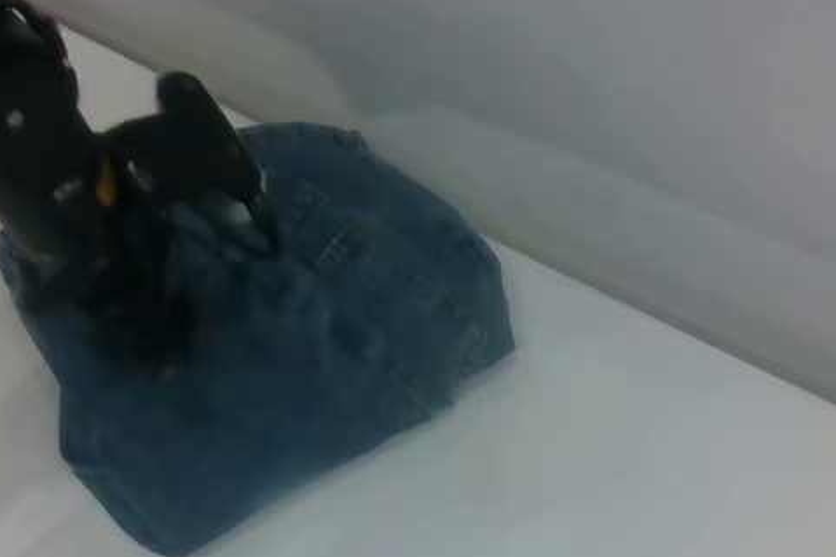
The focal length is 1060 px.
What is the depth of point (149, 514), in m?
0.609
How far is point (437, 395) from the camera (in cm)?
67.4
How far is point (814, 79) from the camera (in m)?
0.563
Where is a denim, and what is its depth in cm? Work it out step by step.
Position in the image: (330, 344)
Opposite edges: (86, 486), (432, 196)
Apparent size = sqrt((432 - 86)^2 + (486 - 196)^2) = 451 px
True size ≈ 29.7 cm
Depth = focal length * true size / apparent size = 1060 * 29.7 / 451 = 69.8 cm
